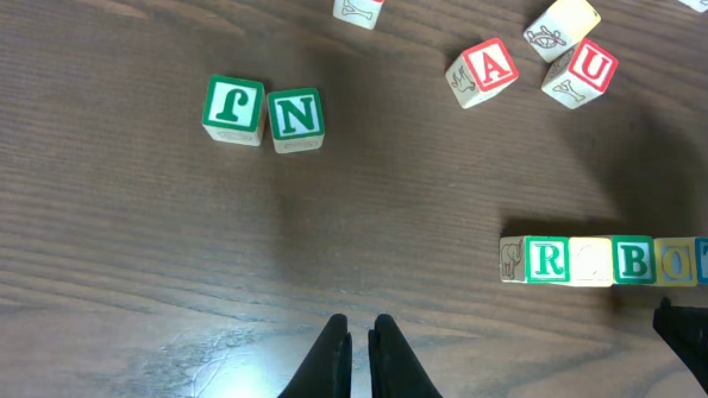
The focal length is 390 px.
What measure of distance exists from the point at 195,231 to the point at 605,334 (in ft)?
0.916

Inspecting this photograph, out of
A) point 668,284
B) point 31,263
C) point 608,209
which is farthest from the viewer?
point 608,209

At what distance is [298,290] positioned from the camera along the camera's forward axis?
0.776 ft

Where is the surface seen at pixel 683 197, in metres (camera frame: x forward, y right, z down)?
(0.284, 0.247, -0.001)

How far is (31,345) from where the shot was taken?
8.35 inches

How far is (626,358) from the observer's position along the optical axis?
262mm

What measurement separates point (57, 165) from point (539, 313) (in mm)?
315

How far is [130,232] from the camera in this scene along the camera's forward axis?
8.94 inches

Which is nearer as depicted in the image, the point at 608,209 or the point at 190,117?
the point at 190,117

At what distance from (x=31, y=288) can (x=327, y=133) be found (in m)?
0.191

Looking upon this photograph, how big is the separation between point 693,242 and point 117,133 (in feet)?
1.206

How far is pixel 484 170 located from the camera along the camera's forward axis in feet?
0.866

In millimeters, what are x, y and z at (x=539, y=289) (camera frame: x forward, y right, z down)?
(259, 125, 61)

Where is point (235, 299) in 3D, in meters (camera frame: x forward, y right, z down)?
(0.231, -0.071, 0.060)

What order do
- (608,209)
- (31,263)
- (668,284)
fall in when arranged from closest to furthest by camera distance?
(31,263) < (668,284) < (608,209)

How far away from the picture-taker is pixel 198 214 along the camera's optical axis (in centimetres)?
23.4

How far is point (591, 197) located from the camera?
27.3 centimetres

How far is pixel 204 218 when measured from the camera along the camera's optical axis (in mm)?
234

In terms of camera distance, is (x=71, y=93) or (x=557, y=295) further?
(x=557, y=295)

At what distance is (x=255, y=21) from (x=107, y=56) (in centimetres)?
9.3

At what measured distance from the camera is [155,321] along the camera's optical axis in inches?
8.78

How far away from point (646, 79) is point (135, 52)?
0.365 metres

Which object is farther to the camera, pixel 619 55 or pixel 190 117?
pixel 619 55
